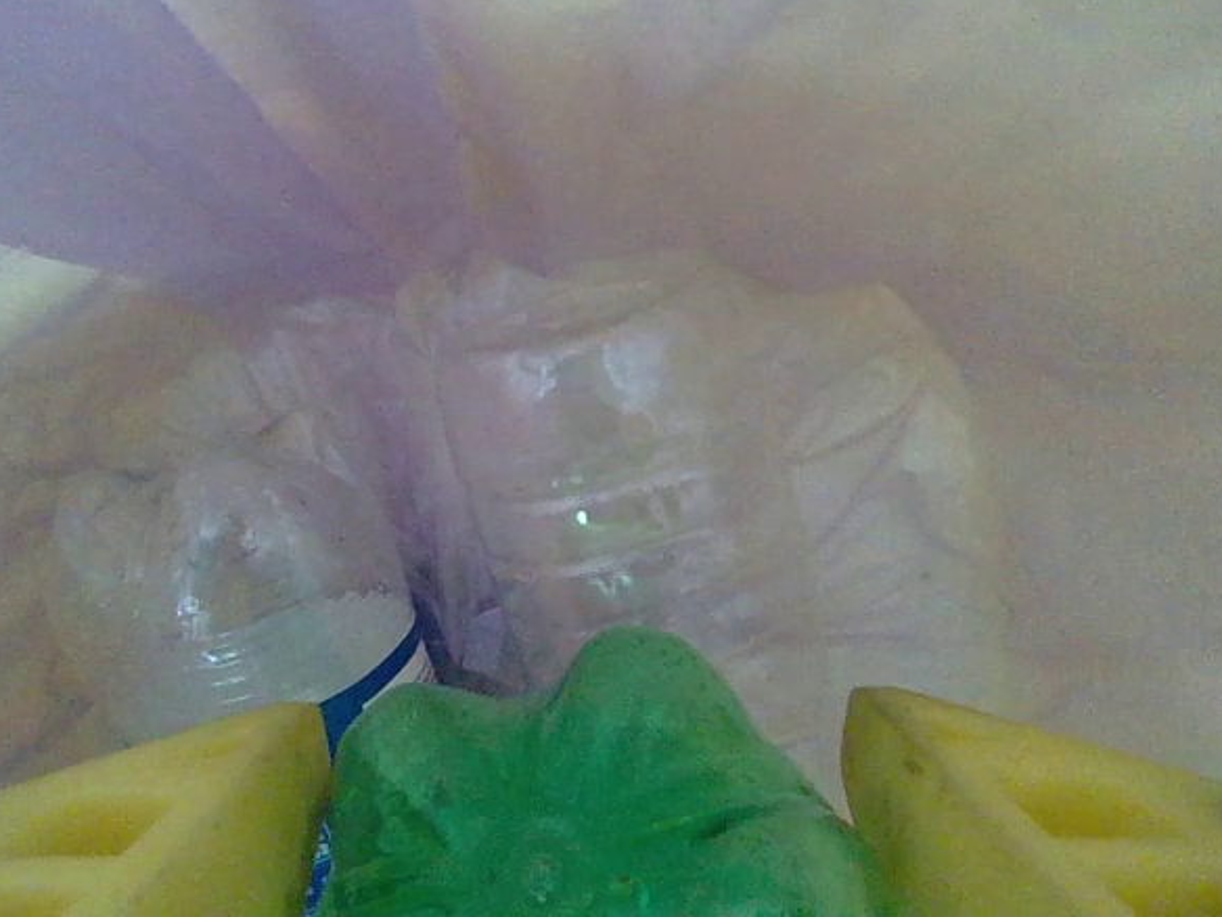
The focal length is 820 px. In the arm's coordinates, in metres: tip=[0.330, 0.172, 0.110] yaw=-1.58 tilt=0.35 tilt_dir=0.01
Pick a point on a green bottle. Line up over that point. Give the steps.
Green bottle: at (563, 844)
Going straight down, the gripper lands at: (583, 735)
Error right in the picture ≈ -0.002 m
Error up in the picture ≈ -0.003 m
Picture right, in the arm's axes = (cos(yaw), sin(yaw)) = (cos(-1.58), sin(-1.58)) = (-0.009, -1.000)
Picture up, in the arm's axes = (-sin(yaw), cos(yaw)) = (1.000, -0.009)
Move = error right × picture right + error up × picture up = -0.002 × (-0.009, -1.000) + (-0.003) × (1.000, -0.009) = (-0.003, 0.002) m
Target = tip + move = (0.330, 0.172) + (-0.003, 0.002) = (0.327, 0.174) m
Distance to move = √((-0.003)² + 0.002²) = 0.004 m
Lined up before the move (within 0.02 m)? 0.004 < 0.02, so yes
